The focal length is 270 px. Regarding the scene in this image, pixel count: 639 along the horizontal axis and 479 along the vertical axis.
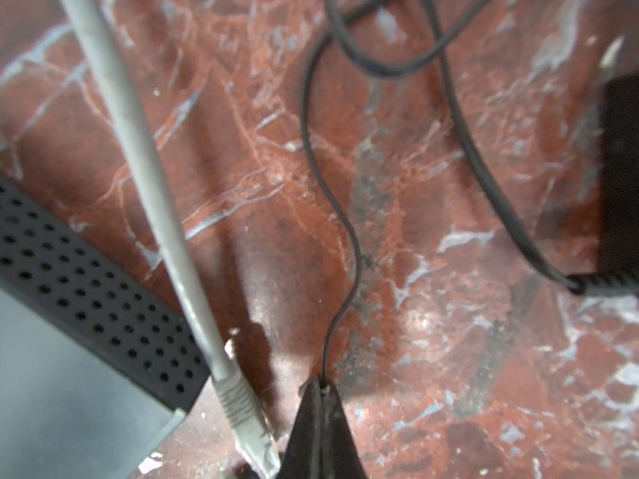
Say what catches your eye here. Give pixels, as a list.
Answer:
- thin black power cord (357, 255)
- grey ethernet cable (142, 166)

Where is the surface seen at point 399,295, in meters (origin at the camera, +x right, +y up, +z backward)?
(0.025, -0.016, -0.082)

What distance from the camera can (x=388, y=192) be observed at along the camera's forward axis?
7.3 centimetres

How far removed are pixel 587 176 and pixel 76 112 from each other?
0.134 m

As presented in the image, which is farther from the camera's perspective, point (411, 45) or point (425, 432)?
point (425, 432)

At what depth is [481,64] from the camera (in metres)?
0.063

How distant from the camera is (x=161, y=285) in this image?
3.40 inches

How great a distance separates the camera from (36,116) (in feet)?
0.238

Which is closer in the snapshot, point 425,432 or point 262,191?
point 262,191

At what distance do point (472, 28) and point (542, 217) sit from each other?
1.89 inches

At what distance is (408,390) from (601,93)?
0.093m

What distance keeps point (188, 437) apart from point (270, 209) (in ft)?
0.313

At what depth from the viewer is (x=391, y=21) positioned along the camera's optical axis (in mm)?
62

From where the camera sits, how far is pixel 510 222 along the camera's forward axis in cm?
7.2

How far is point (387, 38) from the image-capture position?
6.3 cm

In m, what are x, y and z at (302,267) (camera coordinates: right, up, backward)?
(-0.005, -0.008, -0.081)

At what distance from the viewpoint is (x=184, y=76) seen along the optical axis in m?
0.068
